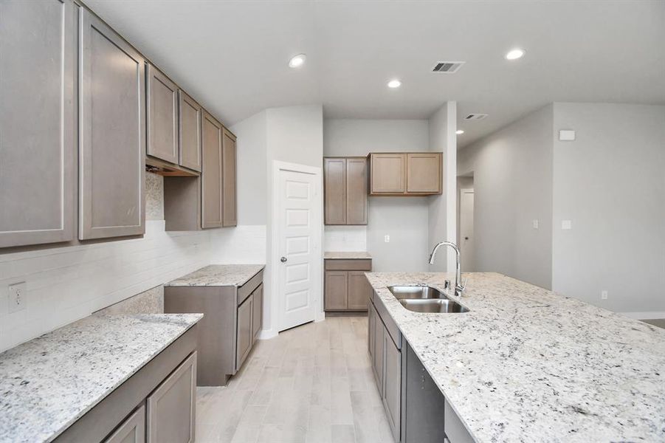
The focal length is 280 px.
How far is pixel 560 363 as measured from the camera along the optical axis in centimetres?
105

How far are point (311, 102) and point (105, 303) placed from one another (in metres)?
3.09

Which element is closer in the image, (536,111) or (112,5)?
(112,5)

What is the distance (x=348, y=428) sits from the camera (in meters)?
1.97

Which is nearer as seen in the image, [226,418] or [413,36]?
[226,418]

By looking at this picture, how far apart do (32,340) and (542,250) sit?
5.18m

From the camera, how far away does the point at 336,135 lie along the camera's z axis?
4.64 metres

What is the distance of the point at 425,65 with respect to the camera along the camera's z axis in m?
2.94

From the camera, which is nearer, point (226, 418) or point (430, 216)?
point (226, 418)

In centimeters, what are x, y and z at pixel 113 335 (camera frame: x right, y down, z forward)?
(-108, 56, 139)

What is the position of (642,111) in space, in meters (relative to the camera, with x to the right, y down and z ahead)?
(4.38, -1.56, 3.98)

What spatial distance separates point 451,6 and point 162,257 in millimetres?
3054

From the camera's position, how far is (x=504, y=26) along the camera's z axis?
7.61ft

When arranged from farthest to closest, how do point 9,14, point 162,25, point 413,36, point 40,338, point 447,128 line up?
1. point 447,128
2. point 413,36
3. point 162,25
4. point 40,338
5. point 9,14

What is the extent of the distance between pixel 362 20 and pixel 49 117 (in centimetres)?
213

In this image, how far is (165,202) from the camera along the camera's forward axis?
8.27ft

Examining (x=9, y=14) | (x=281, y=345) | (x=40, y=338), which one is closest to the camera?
(x=9, y=14)

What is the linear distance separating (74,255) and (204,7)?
1700 mm

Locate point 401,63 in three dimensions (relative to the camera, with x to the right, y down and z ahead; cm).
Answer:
(71, -162, 290)

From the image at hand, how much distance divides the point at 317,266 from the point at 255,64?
2533 mm

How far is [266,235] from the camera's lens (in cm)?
347

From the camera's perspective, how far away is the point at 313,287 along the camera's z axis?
3.91 m

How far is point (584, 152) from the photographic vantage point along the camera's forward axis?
390 centimetres
